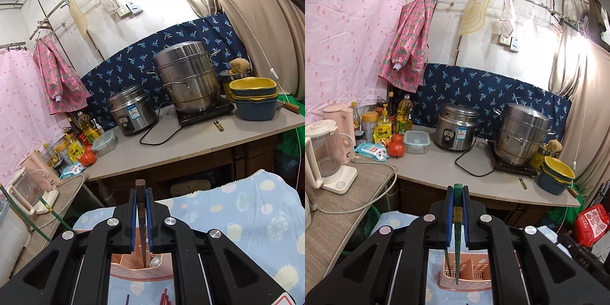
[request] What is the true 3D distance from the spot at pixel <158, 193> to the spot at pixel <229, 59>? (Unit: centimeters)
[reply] 93.8 cm
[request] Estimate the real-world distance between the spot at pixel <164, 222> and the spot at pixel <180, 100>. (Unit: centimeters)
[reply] 63.0 cm
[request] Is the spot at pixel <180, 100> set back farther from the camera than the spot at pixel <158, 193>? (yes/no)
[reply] no
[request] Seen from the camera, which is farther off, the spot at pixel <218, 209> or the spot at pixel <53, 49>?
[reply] the spot at pixel <53, 49>
